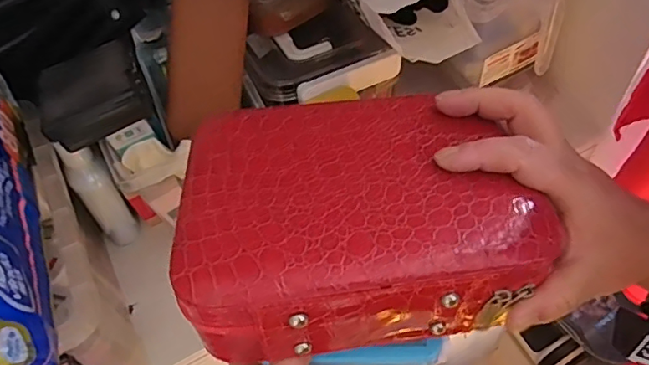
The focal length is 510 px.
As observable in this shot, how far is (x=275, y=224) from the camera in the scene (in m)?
0.257

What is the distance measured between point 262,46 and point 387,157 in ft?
1.205

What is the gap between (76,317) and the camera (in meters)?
0.397

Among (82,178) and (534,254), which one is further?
(82,178)

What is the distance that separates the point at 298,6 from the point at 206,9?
0.107m

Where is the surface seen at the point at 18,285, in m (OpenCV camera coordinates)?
(-0.204, 0.070, 0.358)

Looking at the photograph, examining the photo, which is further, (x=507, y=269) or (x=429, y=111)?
(x=429, y=111)

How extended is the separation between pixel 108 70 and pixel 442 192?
347 mm

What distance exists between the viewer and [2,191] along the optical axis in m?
0.415

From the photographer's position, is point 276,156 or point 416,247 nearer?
point 416,247

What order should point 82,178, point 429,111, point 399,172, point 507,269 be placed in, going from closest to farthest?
1. point 507,269
2. point 399,172
3. point 429,111
4. point 82,178

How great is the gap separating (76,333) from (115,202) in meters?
0.206

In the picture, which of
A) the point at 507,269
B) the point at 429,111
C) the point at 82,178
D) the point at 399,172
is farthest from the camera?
the point at 82,178

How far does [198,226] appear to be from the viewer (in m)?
0.258

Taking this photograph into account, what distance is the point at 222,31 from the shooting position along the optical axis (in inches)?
19.72

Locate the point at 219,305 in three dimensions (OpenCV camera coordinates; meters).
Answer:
(-0.047, 0.056, 0.232)

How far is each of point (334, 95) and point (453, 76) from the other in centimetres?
19.0

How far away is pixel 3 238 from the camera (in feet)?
1.239

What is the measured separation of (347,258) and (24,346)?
0.212 metres

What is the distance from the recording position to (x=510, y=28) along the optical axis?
563 millimetres

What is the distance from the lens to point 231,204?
10.51 inches

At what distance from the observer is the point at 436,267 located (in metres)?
0.235

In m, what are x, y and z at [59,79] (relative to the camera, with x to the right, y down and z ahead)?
(-0.244, -0.095, 0.506)
